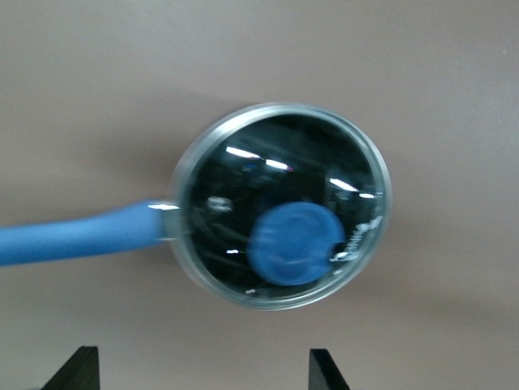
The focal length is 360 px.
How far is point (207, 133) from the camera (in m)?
0.259
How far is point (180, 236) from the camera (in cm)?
27.6
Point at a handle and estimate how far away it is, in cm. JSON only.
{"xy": [131, 227], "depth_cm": 26.9}
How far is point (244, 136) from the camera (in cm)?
26.0
